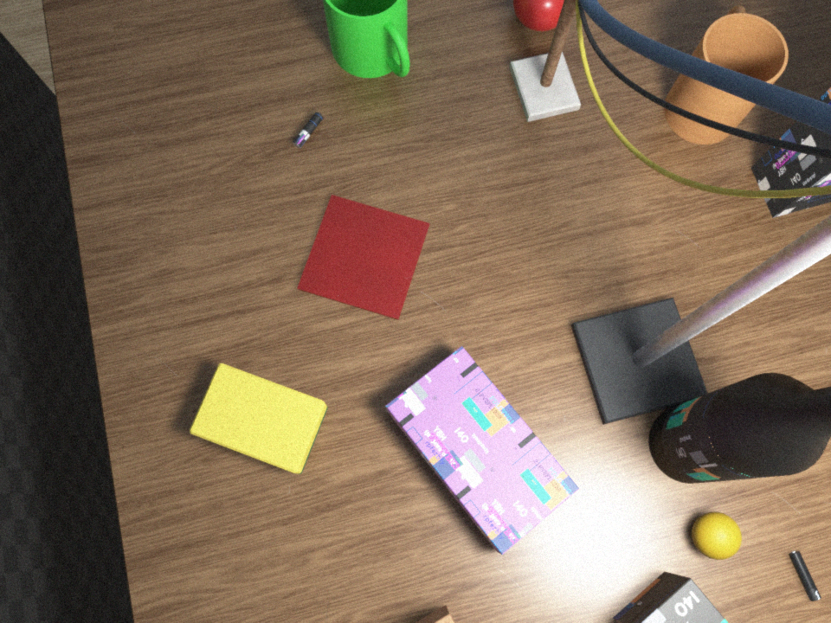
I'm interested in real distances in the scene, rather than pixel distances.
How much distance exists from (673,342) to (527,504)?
0.196 metres

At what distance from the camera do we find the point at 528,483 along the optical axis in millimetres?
679

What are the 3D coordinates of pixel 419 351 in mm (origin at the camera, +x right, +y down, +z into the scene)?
(4, 41, 752)

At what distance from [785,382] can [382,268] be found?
0.396 metres

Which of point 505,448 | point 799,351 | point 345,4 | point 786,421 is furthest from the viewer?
point 345,4

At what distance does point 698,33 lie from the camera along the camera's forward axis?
33.40 inches

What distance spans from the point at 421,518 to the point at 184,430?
247 mm

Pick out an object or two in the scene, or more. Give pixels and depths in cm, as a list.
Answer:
- ball (717, 536): 66.7 cm
- battery (804, 575): 68.9 cm

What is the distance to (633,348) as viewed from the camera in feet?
2.423

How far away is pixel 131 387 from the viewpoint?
29.19 inches

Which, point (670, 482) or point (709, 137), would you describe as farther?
point (709, 137)

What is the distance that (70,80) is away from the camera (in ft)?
2.721

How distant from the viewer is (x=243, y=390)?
0.710m

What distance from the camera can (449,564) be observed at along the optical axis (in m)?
0.700

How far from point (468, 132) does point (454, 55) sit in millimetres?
97

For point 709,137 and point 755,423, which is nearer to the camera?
point 755,423

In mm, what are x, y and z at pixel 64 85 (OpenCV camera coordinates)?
(-392, -253, 828)

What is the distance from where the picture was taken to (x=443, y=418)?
2.277 feet
